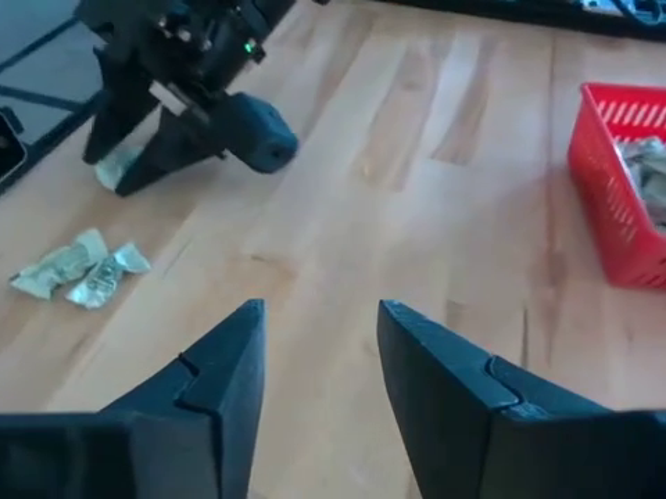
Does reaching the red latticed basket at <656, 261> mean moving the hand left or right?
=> right
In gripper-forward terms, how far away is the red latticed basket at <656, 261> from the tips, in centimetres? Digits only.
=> 12.6
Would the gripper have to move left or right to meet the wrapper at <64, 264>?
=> left
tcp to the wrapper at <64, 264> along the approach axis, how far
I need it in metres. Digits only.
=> 0.158
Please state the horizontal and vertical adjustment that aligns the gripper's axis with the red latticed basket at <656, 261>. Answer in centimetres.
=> 18.7 right / 3.5 down
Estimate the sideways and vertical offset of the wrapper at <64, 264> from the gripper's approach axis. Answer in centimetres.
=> 14.7 left / 5.0 down
